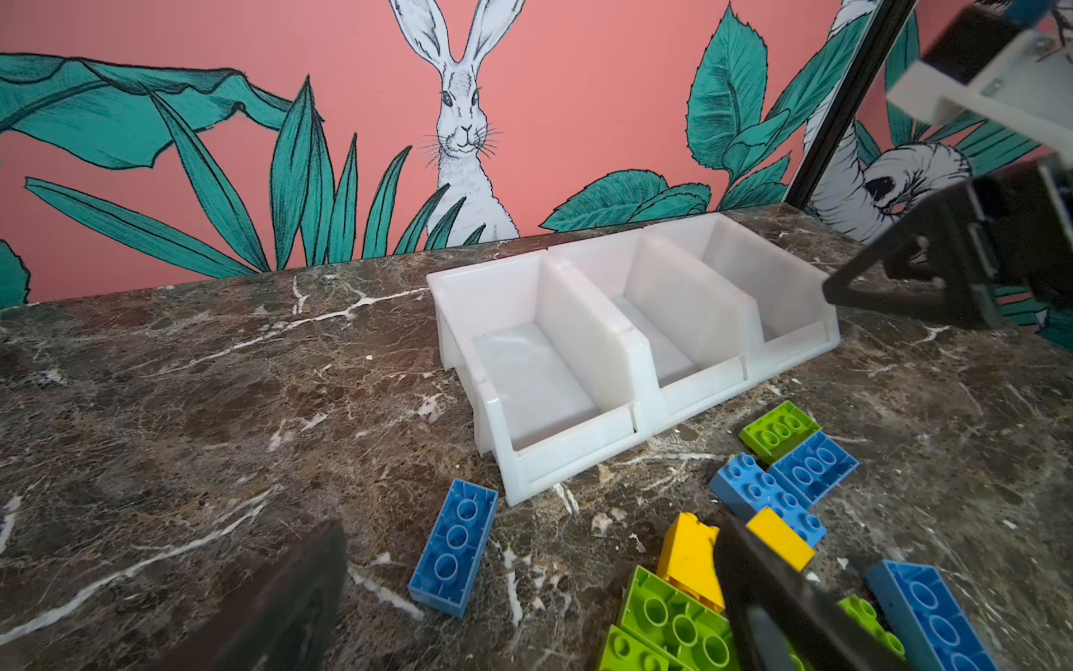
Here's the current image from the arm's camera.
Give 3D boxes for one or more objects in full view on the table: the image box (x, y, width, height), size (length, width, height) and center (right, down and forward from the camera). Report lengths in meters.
- blue toy brick: [409, 479, 89, 139]; [0.066, 0.033, 0.026]; [-0.049, 0.123, 0.236] m
- blue toy brick: [768, 431, 92, 78]; [0.067, 0.032, 0.022]; [0.207, 0.099, 0.297] m

